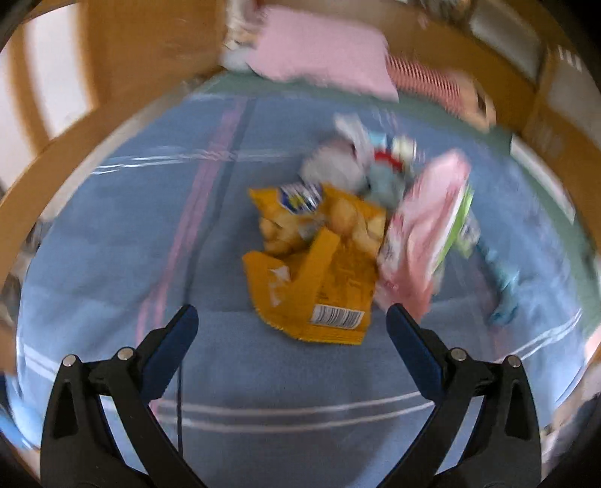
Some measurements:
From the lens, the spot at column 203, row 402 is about 12.9 cm away.
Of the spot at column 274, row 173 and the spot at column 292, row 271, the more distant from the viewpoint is the spot at column 274, row 173.
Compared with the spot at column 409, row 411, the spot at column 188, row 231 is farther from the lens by 8.5 cm.
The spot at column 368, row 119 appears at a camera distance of 41.9 cm.
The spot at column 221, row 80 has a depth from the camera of 54.9 cm.
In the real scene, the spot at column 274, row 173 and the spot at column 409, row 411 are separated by 28.8 cm, point to point.
